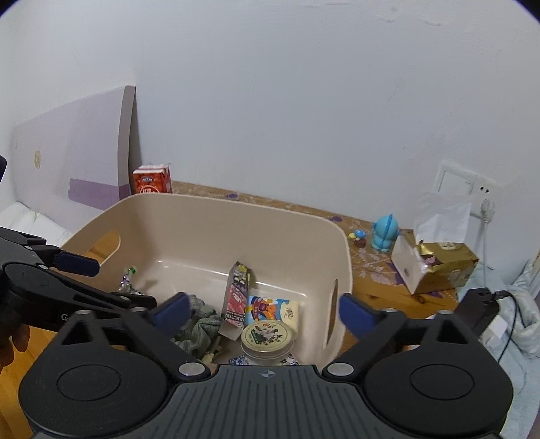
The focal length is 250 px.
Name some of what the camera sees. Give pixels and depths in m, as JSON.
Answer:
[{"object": "gold tissue box", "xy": [435, 266], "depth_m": 0.311}, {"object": "red drink carton", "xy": [152, 180], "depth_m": 0.375}, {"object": "beige plastic bin", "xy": [202, 220], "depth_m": 0.325}, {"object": "round tin", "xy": [266, 337], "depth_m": 0.236}, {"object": "blue figurine", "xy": [385, 234], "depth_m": 0.415}, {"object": "colourful packet", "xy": [270, 309], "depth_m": 0.287}]

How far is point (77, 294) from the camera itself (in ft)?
0.363

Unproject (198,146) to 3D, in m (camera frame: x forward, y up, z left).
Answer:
(0.591, 0.228, 0.172)

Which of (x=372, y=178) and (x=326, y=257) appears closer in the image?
(x=326, y=257)

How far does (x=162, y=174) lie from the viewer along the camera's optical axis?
0.374 meters

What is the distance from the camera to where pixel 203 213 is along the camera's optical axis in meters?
0.320

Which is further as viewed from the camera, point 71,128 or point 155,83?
point 71,128

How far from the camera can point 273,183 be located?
0.568 metres

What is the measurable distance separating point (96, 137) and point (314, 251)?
73.9 centimetres

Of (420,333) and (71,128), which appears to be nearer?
(420,333)

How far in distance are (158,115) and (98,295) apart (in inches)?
24.17

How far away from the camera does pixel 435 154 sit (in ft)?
1.312

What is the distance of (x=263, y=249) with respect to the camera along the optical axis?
12.68 inches

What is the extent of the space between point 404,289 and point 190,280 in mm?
328

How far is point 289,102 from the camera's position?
0.461 meters

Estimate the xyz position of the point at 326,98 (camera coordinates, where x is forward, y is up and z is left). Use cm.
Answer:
(43.1, 27.3, -11.6)

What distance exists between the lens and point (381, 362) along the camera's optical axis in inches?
2.26

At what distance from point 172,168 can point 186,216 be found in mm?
397
